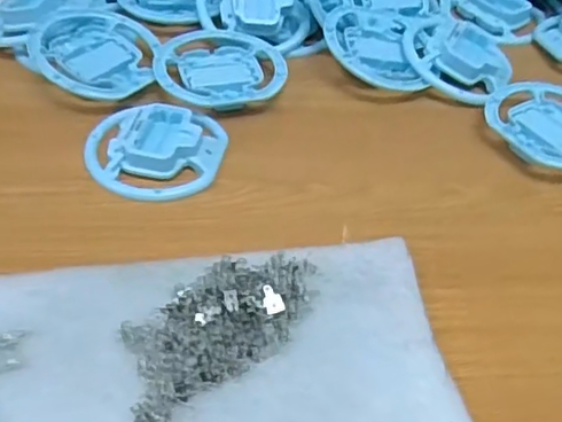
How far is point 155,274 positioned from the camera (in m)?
0.404

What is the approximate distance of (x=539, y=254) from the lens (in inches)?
17.82

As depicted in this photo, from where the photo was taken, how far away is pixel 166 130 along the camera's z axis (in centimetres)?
49.2

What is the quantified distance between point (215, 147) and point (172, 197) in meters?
0.060

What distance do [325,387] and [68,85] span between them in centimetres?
31.2

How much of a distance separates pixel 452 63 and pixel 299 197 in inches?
8.03

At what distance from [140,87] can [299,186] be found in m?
0.159

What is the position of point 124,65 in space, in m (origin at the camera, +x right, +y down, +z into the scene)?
(-0.129, -0.119, 0.558)

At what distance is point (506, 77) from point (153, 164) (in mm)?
329

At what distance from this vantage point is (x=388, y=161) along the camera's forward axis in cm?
51.7

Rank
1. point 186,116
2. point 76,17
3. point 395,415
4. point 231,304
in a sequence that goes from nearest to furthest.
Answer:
point 395,415
point 231,304
point 186,116
point 76,17

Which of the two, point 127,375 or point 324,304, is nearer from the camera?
point 127,375

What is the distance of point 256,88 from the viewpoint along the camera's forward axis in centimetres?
54.7

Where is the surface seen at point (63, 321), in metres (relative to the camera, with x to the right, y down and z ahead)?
(-0.124, 0.063, 0.375)

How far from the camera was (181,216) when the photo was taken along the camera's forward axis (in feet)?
1.476

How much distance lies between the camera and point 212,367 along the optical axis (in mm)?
356

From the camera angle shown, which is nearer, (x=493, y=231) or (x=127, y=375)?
(x=127, y=375)

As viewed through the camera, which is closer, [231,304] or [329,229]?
[231,304]

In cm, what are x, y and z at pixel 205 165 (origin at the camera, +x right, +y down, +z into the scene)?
(-5.5, -3.2, 48.6)

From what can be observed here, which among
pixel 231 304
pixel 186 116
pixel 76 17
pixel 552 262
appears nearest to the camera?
pixel 231 304

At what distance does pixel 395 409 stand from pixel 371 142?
24.6 cm

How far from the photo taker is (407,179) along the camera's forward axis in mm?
501

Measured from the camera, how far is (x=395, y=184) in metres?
0.495
